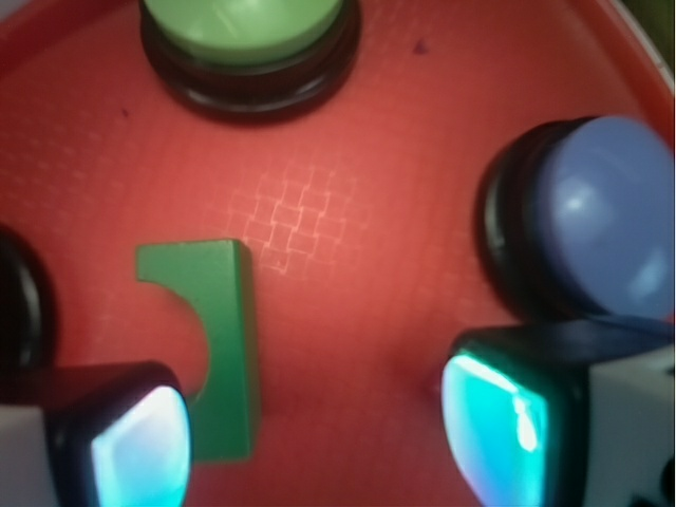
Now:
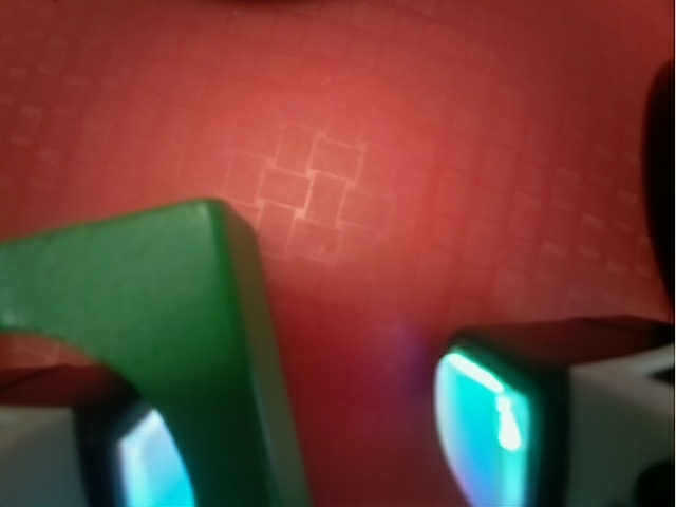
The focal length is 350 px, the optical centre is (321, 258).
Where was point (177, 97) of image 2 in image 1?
[202, 181]
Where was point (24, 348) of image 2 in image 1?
[111, 317]
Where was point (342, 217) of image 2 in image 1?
[290, 247]
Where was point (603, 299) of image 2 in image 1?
[442, 295]
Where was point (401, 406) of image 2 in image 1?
[320, 350]
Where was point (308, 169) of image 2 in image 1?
[272, 221]
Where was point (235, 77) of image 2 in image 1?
[233, 170]
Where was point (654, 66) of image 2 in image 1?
[493, 150]
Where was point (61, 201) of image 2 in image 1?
[137, 236]
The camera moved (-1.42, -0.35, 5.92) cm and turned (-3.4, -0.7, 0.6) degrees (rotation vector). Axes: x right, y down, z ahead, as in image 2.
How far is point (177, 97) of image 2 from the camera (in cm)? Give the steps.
Same point in image 1: (202, 181)
Lens distortion: small
With the camera's turn undone = (202, 181) rotated by (3.4, 0.7, -0.6) degrees = (204, 161)
Shift in y = 161 - 97 = 64 px
Pixels from centre = 161 - 258 = -97 px
Depth = (focal length * move down - pixels from centre * move ahead) / shift = (350 * (-0.35) - (-97) * 5.92) / 64 = (-122.5 - (-574.24)) / 64 = 451.74 / 64 = 7.1 cm
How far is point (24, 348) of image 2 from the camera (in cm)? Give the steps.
Same point in image 1: (111, 317)
Lens distortion: too large to triangulate
Depth by eye: about 6.5 cm
